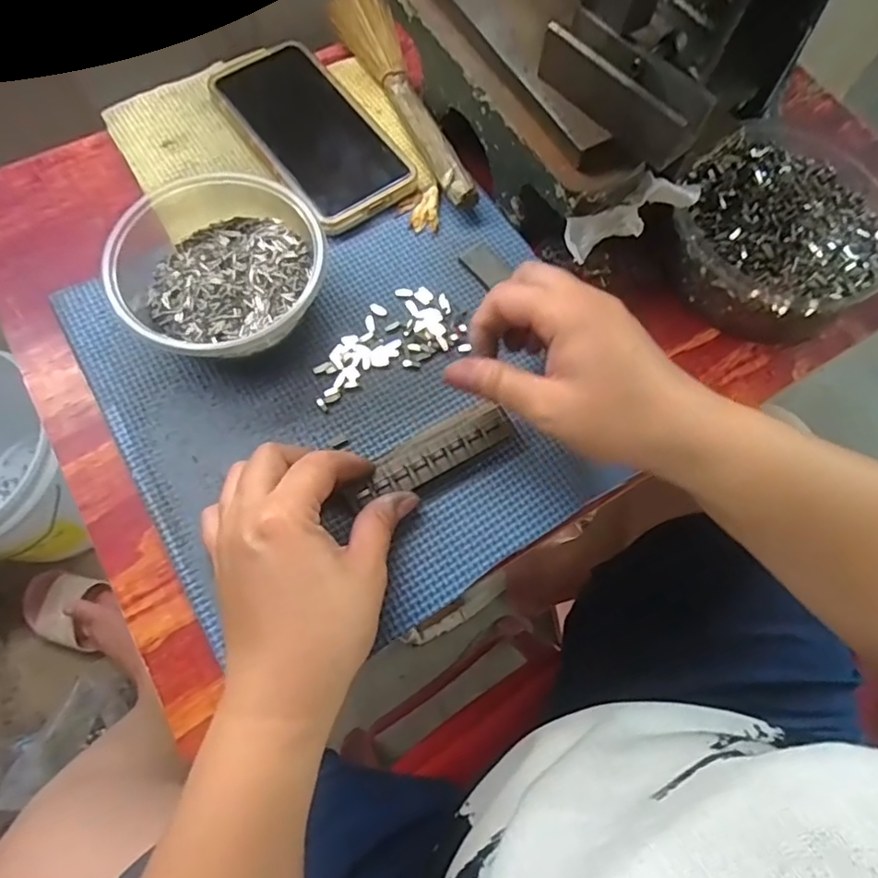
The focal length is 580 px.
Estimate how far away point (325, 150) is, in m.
0.385
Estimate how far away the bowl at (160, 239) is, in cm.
33.3
